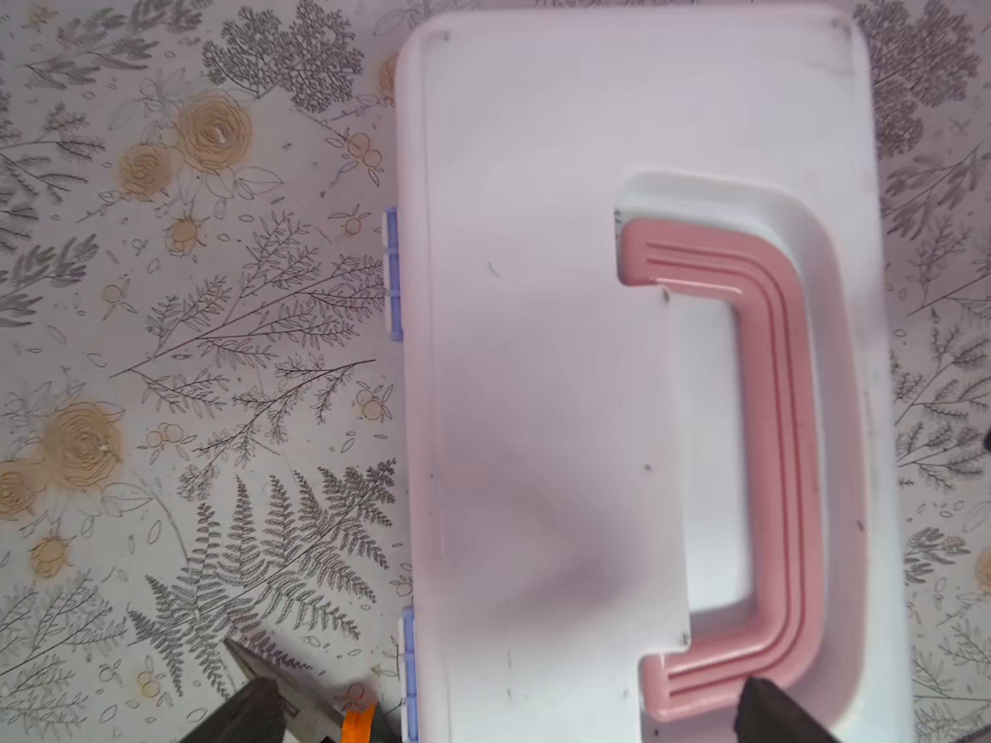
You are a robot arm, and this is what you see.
Prompt: To fix the centring error on the pink handle at (695, 259), should the camera be rotated left or right?
[A] left
[B] right
Response: B

Prompt: When shrinking the frame from the left edge only, which survives the crop longest, the pink handle at (695, 259) or the pliers at (357, 734)?
[A] the pliers
[B] the pink handle
Response: B

Prompt: Which of the pliers at (357, 734) or the pink handle at (695, 259) could a straight wire from the camera reach using the shorter length?
[A] the pink handle
[B] the pliers
Response: A

Prompt: Assuming identical actual sizes, which would cover fewer pixels: the pink handle at (695, 259) or the pliers at (357, 734)?
[A] the pink handle
[B] the pliers
Response: B

